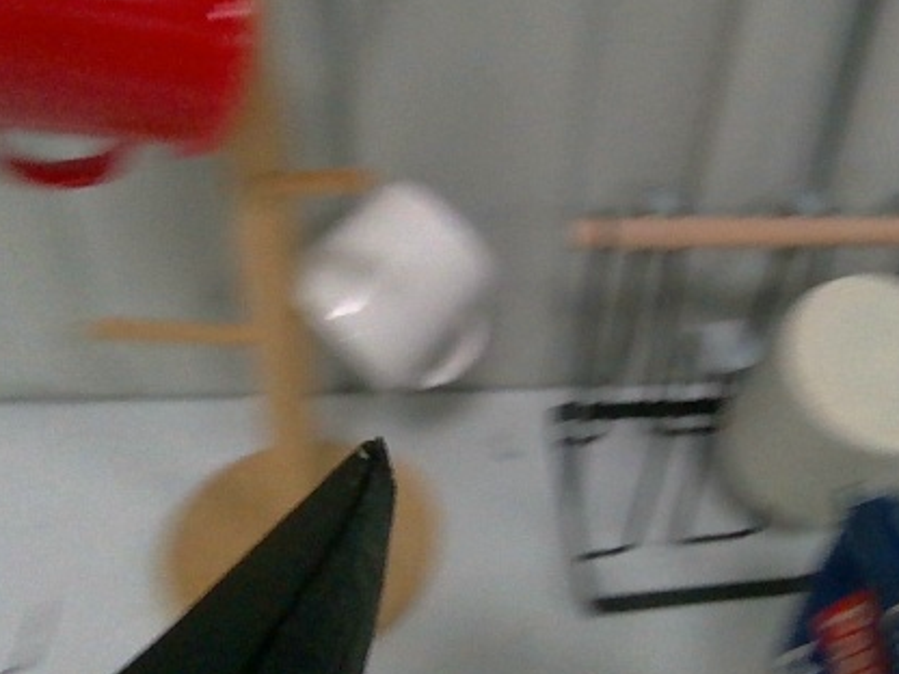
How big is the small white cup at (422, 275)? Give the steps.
Real size ≈ 7.3 cm
Edge pixels: (342, 356), (470, 228)
Size in pixels = sqrt((470 - 342)^2 + (356 - 228)^2) = 181 px
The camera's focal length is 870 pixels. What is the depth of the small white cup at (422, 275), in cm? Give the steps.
Distance from the camera = focal length * real size / size in pixels = 870 * 7.3 / 181 = 35.1 cm
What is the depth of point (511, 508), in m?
0.449
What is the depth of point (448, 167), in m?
0.391
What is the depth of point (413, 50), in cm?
34.8
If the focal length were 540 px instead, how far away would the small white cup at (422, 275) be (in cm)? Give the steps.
Distance from the camera = focal length * real size / size in pixels = 540 * 7.3 / 181 = 21.8 cm
